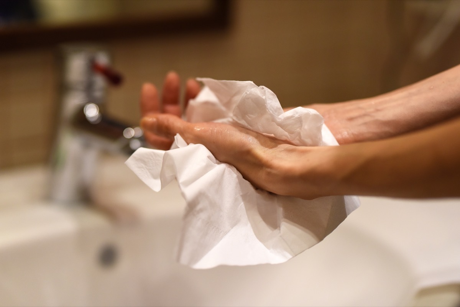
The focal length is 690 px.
Measured point to point, the crumpled paper towel near (230, 196) and the faucet handle near (108, 73) are 25 cm apart.
From one end to the other, the faucet near (85, 123) is roughly 18 cm.
Seen from the camera, the faucet handle lies at a depth of 76 cm.
To fit around the crumpled paper towel near (230, 196), the fingers should spread 17 cm.
The camera sees the faucet near (85, 123) at a depth of 78 cm.
